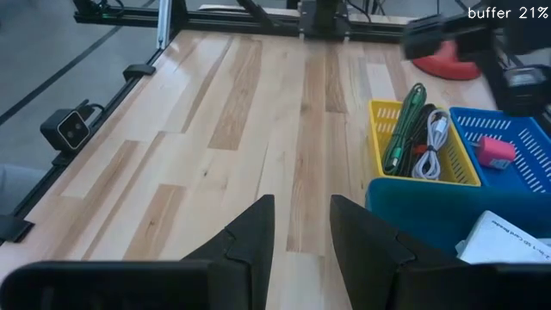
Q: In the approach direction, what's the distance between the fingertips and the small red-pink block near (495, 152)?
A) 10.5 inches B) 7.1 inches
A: A
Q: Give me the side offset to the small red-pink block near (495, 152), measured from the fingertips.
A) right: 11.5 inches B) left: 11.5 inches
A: A
